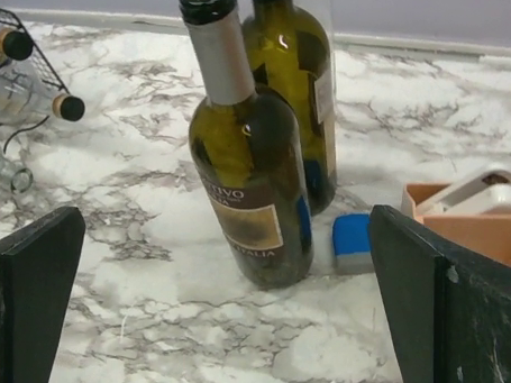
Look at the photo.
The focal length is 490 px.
Which direction in the image, down or up, should the labelled bottle located at (243, 128) be moved toward the wine bottle located at (285, 36)?
Answer: up
How should the gripper move laterally to line up with the wine bottle located at (285, 36): to the right or to the left?
Answer: right
